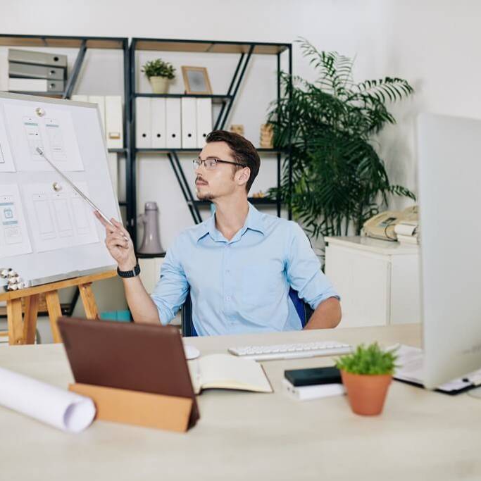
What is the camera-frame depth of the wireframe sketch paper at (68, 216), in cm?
196.7
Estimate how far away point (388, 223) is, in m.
3.256
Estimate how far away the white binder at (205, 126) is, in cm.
392.8
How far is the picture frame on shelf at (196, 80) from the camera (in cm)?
405.1
